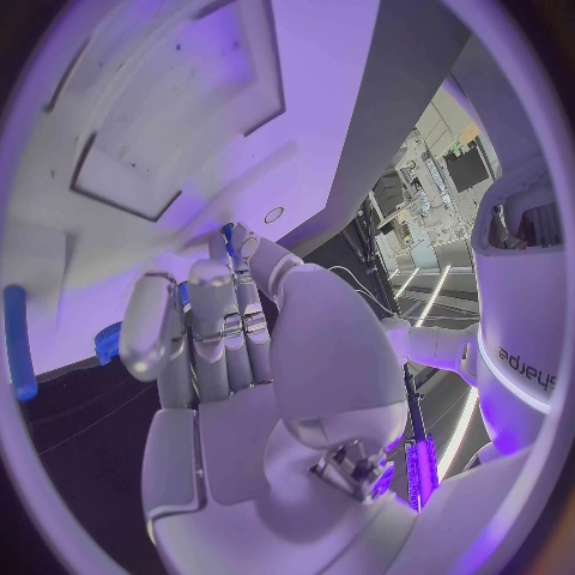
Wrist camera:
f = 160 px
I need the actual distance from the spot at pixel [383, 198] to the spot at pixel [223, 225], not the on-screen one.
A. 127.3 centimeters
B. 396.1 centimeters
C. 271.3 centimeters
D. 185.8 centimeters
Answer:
D. 185.8 centimeters
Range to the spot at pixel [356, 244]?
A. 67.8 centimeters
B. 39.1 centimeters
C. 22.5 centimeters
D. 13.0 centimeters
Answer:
A. 67.8 centimeters
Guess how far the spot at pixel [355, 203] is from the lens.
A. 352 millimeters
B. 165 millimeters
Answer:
A. 352 millimeters
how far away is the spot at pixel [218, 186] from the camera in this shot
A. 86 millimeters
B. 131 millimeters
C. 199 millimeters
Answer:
A. 86 millimeters
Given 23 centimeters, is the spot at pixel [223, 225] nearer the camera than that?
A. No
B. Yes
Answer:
B. Yes
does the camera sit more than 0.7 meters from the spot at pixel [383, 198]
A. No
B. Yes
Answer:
B. Yes
